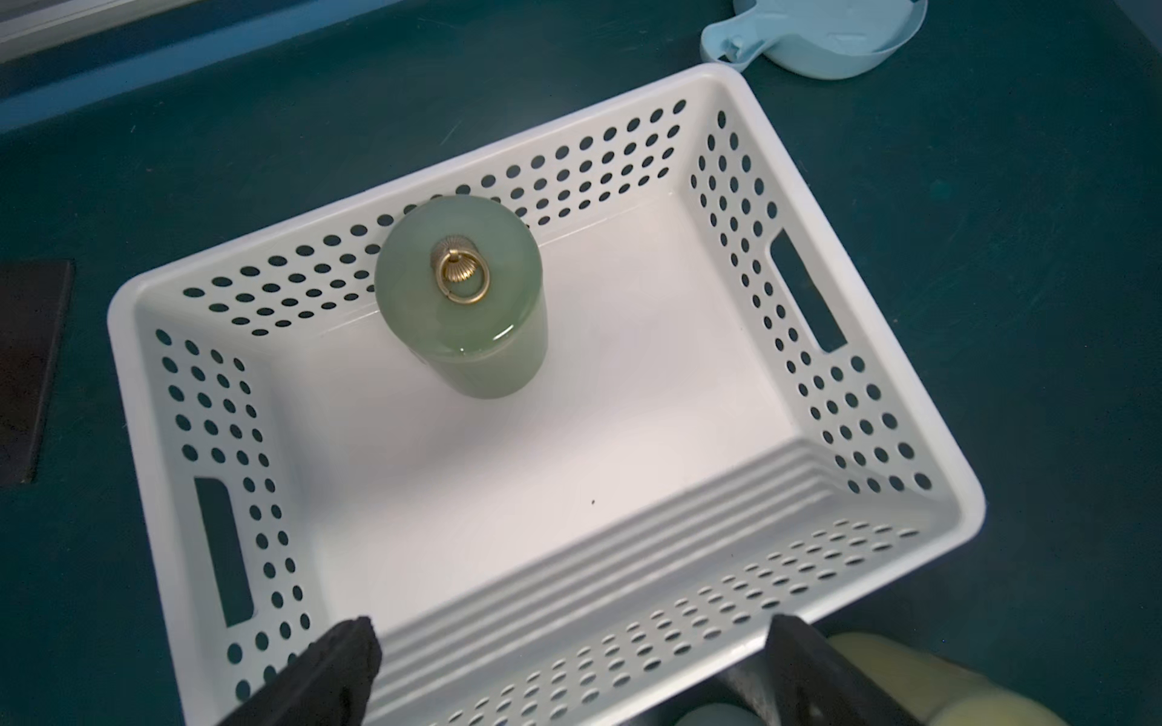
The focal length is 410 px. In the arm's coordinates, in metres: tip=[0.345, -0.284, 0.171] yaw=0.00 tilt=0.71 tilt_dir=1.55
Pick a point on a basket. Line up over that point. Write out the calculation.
Basket: pixel (571, 538)
Going straight down, the gripper lands at: (570, 545)
Error right in the image ≈ 0.000 m
Error up in the image ≈ 0.004 m
Image right, in the arm's axes = (cos(yaw), sin(yaw)) = (cos(0.00), sin(0.00)) = (1.000, 0.000)
Image up, in the arm's axes = (-sin(yaw), cos(yaw)) = (0.000, 1.000)
Move = error right · image right + error up · image up = 0.000 · (1.000, 0.000) + 0.004 · (0.000, 1.000) = (0.000, 0.004) m
Target = tip + move = (0.345, -0.284) + (0.000, 0.004) = (0.345, -0.280) m
Length of the move = √(0.000² + 0.004²) = 0.004 m
Already lined up (within 0.02 m)? 0.004 < 0.02, so yes
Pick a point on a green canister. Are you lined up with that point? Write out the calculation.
Green canister: pixel (457, 268)
Going straight down, the gripper lands at: (570, 545)
Error right in the image ≈ -0.050 m
Error up in the image ≈ 0.118 m
Image right, in the arm's axes = (cos(yaw), sin(yaw)) = (cos(0.00), sin(0.00)) = (1.000, 0.000)
Image up, in the arm's axes = (-sin(yaw), cos(yaw)) = (0.000, 1.000)
Move = error right · image right + error up · image up = -0.050 · (1.000, 0.000) + 0.118 · (0.000, 1.000) = (-0.050, 0.118) m
Target = tip + move = (0.345, -0.284) + (-0.050, 0.118) = (0.295, -0.166) m
Length of the move = √((-0.050)² + 0.118²) = 0.128 m
Lined up (within 0.02 m)? 0.128 ≥ 0.02, so no
